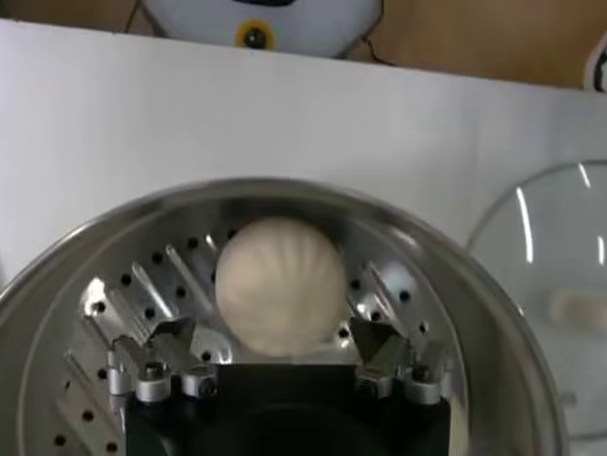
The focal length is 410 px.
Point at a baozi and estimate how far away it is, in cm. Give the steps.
Position in the image: (281, 284)
Opposite edges: (214, 286), (347, 286)
Apparent size = 347 - 214 = 133 px
Real size: about 7.3 cm
Distance from the camera = focal length * real size / apparent size = 410 * 7.3 / 133 = 22.5 cm
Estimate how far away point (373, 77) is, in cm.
39.9
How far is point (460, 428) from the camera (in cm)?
26.2
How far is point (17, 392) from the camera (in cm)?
23.3
